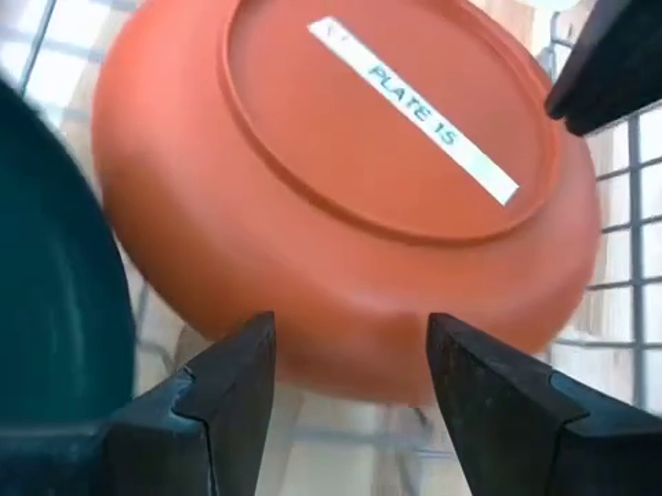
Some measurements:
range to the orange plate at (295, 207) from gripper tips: 3 centimetres.
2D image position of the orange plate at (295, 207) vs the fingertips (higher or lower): Higher.
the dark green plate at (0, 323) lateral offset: Left 10 centimetres.
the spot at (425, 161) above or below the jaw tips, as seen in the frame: Above.
